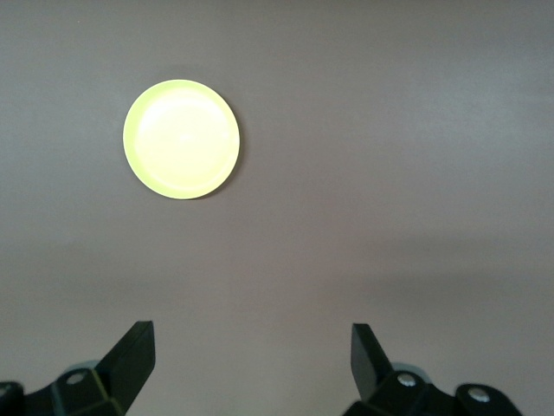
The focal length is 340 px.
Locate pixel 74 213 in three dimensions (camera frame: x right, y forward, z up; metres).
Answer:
(-0.349, 0.566, -0.007)

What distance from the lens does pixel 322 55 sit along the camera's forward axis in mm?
523

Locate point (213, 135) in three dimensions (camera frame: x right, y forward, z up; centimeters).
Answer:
(-10.6, 53.9, 11.9)

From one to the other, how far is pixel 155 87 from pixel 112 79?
0.251 ft

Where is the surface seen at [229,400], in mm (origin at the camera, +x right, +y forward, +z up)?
(-90, 605, -348)

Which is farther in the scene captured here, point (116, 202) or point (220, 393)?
point (220, 393)

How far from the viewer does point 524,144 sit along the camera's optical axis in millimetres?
533

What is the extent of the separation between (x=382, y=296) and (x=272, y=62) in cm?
42.6

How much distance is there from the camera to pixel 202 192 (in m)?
0.542

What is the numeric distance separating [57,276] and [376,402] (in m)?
0.644

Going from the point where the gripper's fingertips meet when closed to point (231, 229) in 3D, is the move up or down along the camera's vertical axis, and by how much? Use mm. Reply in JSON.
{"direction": "up", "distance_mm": 26}

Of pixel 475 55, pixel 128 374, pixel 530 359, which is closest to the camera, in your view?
pixel 128 374

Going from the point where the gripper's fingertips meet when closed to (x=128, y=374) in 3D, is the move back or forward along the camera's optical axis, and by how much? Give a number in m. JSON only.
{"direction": "back", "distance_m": 0.041}

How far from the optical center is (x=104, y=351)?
59.8cm

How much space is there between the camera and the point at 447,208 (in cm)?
54.9

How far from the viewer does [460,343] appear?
0.578 meters

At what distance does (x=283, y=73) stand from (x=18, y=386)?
513mm

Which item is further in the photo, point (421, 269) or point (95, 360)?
point (95, 360)

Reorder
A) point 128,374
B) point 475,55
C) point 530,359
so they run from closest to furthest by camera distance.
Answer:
point 128,374 < point 475,55 < point 530,359

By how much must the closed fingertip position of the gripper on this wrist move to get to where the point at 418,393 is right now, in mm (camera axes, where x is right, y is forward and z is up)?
(52, -66, 6)

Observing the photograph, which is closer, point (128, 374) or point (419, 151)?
point (128, 374)

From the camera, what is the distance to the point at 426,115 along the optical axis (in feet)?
1.743

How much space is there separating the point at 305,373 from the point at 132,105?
0.544 meters

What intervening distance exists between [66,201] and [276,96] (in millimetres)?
395

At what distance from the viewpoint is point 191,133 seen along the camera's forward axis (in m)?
0.541

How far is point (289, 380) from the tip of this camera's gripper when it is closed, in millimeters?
499

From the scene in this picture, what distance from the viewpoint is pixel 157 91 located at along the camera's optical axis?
1.731ft
